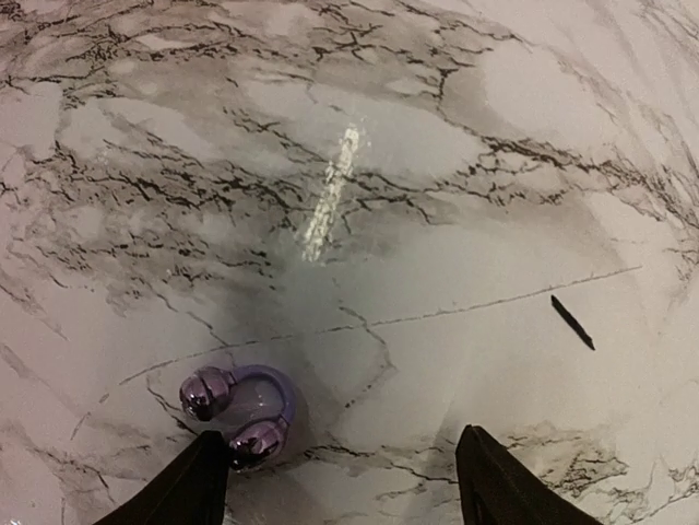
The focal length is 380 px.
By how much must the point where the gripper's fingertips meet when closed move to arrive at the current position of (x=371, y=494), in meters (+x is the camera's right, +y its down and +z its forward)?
(0.008, 0.019, 0.005)

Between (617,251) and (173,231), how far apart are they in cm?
15.2

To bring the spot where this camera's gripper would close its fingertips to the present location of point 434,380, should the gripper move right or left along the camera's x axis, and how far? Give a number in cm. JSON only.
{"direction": "right", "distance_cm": 2.6}

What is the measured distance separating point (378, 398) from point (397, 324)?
0.86 inches

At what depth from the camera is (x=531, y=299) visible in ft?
0.357

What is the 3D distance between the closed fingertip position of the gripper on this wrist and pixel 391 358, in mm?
29

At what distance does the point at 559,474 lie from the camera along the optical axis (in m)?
0.106

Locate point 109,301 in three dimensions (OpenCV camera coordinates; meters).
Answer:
(-0.067, 0.012, 0.095)

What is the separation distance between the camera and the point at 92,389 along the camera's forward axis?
92mm

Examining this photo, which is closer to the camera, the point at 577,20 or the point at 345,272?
the point at 345,272

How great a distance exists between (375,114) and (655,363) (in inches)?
5.85

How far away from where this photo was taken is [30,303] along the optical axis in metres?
0.091

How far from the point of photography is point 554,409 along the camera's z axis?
107 millimetres

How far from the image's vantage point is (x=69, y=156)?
0.315ft

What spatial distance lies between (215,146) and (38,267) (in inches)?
2.73

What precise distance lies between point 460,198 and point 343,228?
0.121 ft

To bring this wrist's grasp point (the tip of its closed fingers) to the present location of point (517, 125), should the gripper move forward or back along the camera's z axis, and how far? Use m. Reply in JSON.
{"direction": "forward", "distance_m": 0.020}

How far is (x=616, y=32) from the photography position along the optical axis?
5.01 inches

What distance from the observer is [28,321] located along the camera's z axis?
0.091 m

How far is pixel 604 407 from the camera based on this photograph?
110mm

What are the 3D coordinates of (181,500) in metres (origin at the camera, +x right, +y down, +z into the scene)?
(-0.033, 0.050, 0.063)

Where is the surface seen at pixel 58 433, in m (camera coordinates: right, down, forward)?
(-0.091, 0.056, 0.089)

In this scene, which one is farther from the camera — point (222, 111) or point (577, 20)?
point (577, 20)

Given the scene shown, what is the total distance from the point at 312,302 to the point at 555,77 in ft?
0.405
